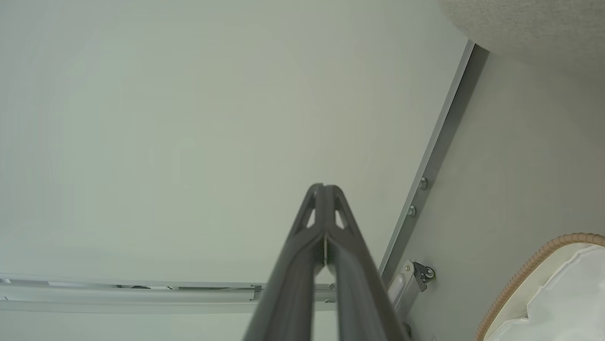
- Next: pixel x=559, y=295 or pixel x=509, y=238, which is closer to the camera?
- pixel x=559, y=295
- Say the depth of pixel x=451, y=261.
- 27.5 inches
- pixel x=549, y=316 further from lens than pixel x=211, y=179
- no
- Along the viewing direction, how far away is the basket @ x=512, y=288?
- 14.4 inches
